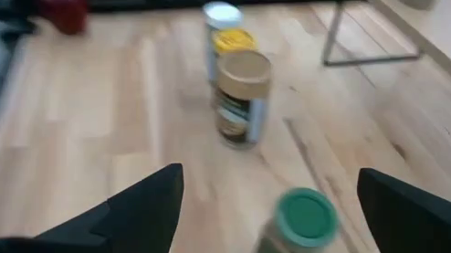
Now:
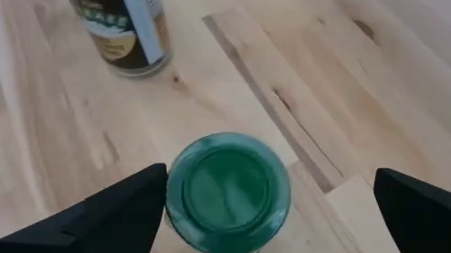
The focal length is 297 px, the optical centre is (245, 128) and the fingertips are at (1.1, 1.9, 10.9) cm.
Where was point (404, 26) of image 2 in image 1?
[431, 156]
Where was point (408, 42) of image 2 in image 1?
[432, 167]
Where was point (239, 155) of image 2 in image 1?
[314, 202]
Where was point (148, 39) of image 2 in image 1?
[255, 128]
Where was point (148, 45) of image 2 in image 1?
[254, 131]
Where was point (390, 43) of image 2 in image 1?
[417, 165]
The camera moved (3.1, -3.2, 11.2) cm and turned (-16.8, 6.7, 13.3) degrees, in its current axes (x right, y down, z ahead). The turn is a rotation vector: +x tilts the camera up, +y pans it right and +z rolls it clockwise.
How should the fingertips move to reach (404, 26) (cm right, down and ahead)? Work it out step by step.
In image 1: (431, 156)
Lens distortion: small
With the camera's turn undone = (431, 156) rotated by (16.8, -6.7, -13.3) degrees = (383, 31)
Parallax in x = 383 - 404 = -21 px
Pixels from centre = 383 - 245 = 138 px
Depth = (focal length × move right - pixels from centre × move ahead) / parallax = (297 × 3.1 - 138 × 11.2) / (-21) = (920.7 - 1545.6) / (-21) = -624.9 / (-21) = 29.8 cm
Right of the camera = (x - centre x) × depth / focal length = (404 - 245) × 29.8 / 297 = 16.0 cm
Down from the camera = (y - centre y) × depth / focal length = (26 - 128) × 29.8 / 297 = -10.2 cm
From the fingertips = (right, down, depth) - fingertips = (16.0, -10.2, 29.8) - (1.1, 1.9, 10.9) = (14.9, -12.1, 18.9) cm
Is that point where the fingertips would close? no
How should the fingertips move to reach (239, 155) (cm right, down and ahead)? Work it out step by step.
In image 1: (314, 202)
Lens distortion: small
With the camera's turn undone = (314, 202) rotated by (16.8, -6.7, -13.3) degrees = (282, 100)
Parallax in y = 100 - 155 = -55 px
Pixels from centre = 100 - 128 = -28 px
Depth = (focal length × move down - pixels from centre × move ahead) / parallax = (297 × (-3.2) - (-28) × 11.2) / (-55) = (-950.4 - (-313.6)) / (-55) = -636.8 / (-55) = 11.6 cm
Right of the camera = (x - centre x) × depth / focal length = (239 - 245) × 11.6 / 297 = -0.2 cm
Down from the camera = (y - centre y) × depth / focal length = (155 - 128) × 11.6 / 297 = 1.1 cm
From the fingertips = (right, down, depth) - fingertips = (-0.2, 1.1, 11.6) - (1.1, 1.9, 10.9) = (-1.3, -0.8, 0.7) cm
Is that point where the fingertips would close? maybe
